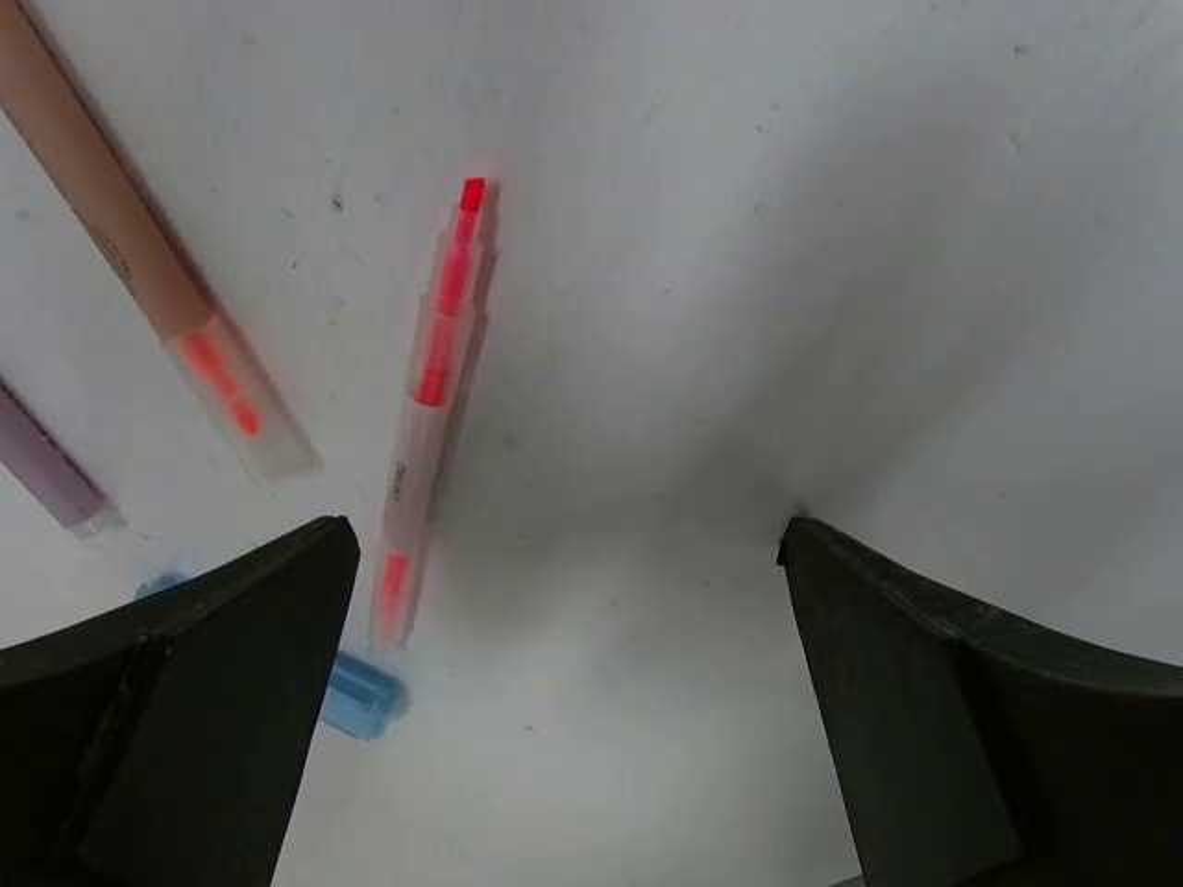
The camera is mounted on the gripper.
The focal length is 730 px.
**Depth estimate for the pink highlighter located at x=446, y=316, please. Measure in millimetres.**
~129mm.

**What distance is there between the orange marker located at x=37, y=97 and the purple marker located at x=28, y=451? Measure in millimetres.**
~102mm.

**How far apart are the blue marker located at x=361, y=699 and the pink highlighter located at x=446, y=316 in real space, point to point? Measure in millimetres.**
~138mm.

